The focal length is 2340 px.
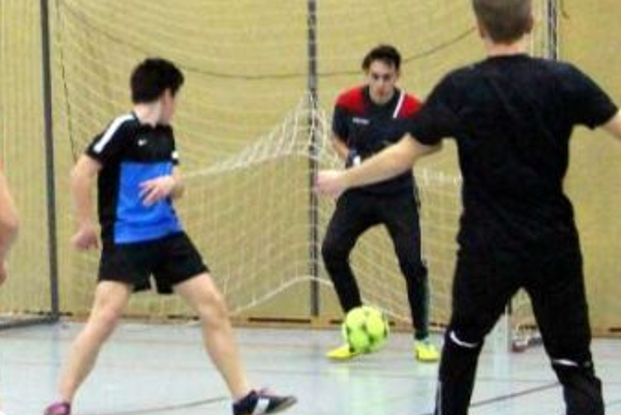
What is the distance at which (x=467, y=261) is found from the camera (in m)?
9.14

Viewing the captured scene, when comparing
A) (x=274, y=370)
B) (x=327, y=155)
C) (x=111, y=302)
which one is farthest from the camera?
(x=327, y=155)

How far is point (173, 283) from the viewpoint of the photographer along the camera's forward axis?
12.4 meters

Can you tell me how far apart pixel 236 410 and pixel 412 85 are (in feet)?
20.1

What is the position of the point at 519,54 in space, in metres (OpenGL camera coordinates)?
(0.81, 0.59, -9.09)

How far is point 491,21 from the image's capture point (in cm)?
907

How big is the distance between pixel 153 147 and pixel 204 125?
641cm

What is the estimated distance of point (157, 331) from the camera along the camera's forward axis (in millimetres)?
17995

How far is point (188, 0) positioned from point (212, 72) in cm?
62

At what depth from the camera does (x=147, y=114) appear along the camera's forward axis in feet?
40.3

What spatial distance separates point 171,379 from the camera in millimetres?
14713

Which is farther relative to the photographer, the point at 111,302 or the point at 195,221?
the point at 195,221

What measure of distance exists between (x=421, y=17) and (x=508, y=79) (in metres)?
9.11

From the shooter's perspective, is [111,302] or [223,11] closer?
[111,302]

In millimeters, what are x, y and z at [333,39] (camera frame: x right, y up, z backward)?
(179, 1311, -18294)

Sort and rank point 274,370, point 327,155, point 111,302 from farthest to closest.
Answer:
point 327,155, point 274,370, point 111,302

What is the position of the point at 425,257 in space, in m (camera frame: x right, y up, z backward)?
(0.88, -0.39, -17.86)

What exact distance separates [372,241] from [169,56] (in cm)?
223

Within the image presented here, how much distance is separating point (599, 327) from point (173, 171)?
6037mm

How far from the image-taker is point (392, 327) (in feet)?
58.9

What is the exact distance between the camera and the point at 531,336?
16995 mm

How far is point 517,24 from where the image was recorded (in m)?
9.06
